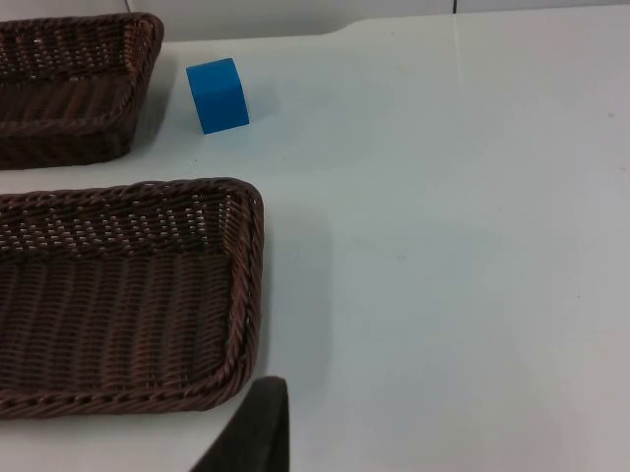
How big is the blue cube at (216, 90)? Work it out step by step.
Actual size ~ 6.7 cm
Edge pixels: (210, 62), (226, 129)
Size in pixels = sqrt((226 - 210)**2 + (129 - 62)**2) = 69 px
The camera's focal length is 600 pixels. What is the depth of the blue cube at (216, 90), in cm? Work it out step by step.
Depth = focal length * actual size / size in pixels = 600 * 6.7 / 69 = 58.3 cm
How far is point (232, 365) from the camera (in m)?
0.38
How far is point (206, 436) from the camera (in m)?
0.41
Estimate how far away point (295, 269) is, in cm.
49.6
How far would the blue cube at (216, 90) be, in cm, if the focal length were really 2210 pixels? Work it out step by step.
Depth = focal length * actual size / size in pixels = 2210 * 6.7 / 69 = 214.6 cm
